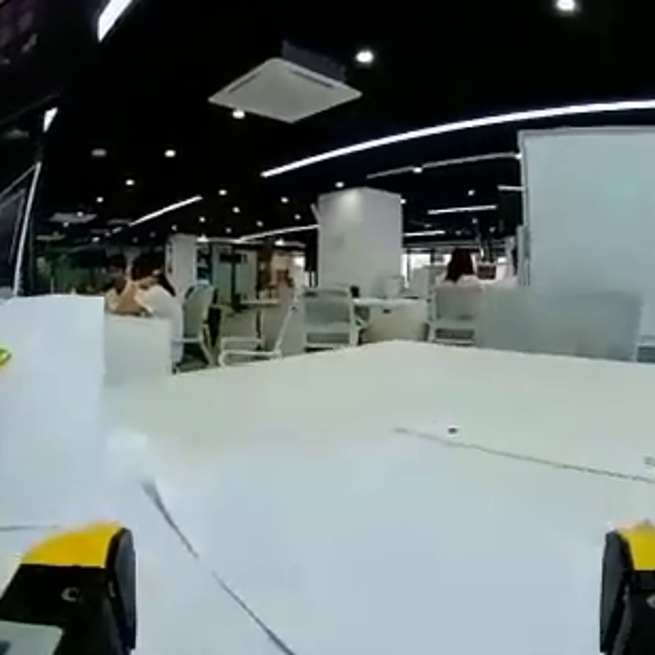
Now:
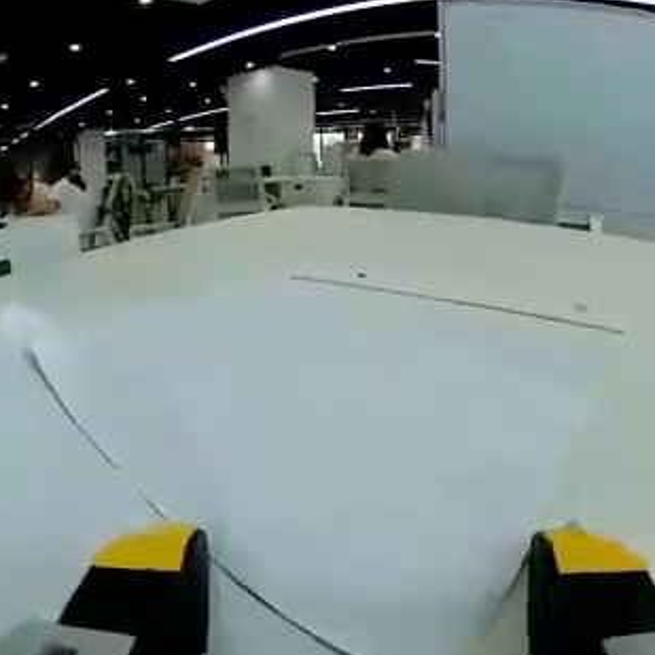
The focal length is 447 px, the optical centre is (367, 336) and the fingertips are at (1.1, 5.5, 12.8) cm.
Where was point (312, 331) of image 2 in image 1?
[416, 491]
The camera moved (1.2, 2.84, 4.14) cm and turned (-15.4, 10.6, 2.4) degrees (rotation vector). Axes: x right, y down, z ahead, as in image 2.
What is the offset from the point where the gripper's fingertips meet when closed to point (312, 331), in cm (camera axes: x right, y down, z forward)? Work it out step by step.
Same point in image 1: (416, 491)
Lens distortion: too large to triangulate
Depth: about 28.5 cm
Right of the camera = (x - centre x) * depth / focal length = (312 - 367) * 28.5 / 447 = -3.5 cm
Down from the camera = (y - centre y) * depth / focal length = (331 - 336) * 28.5 / 447 = -0.3 cm
From the fingertips = (right, down, depth) - fingertips = (-3.5, -0.3, 28.5) - (1.1, 5.5, 12.8) = (-4.6, -5.8, 15.7) cm
Would the fingertips close on that exact spot? no
